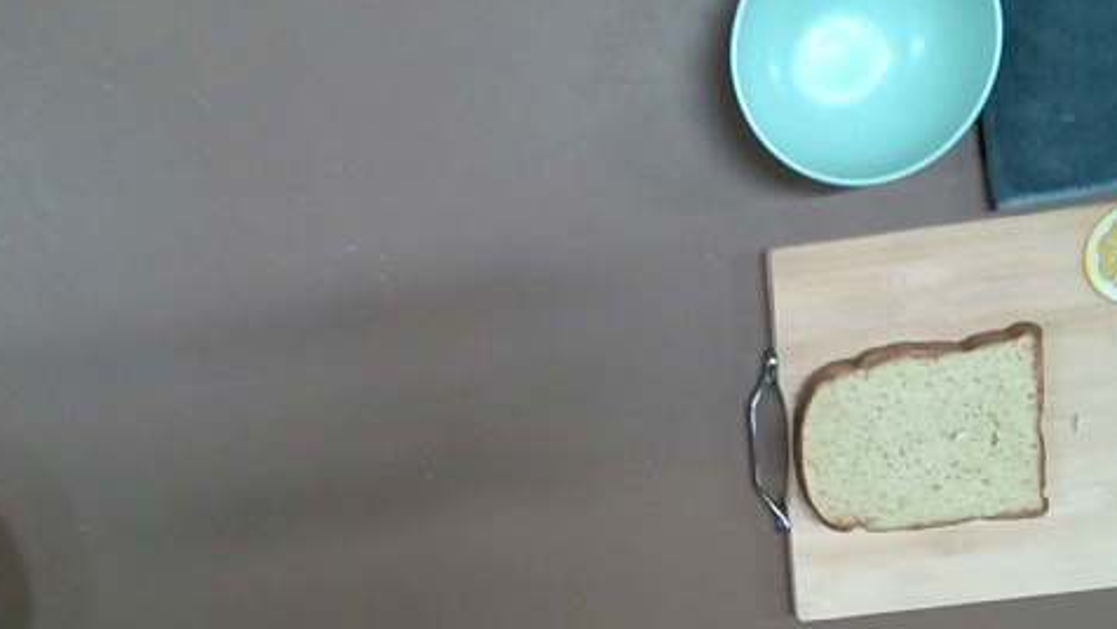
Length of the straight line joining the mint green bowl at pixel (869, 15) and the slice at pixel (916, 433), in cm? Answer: approx. 23.4 cm
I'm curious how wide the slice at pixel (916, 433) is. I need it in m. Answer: approx. 0.143 m
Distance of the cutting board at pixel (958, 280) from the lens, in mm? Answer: approx. 519 mm
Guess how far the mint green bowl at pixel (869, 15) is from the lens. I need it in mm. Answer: approx. 478 mm
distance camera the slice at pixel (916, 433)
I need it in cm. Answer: approx. 53.2 cm
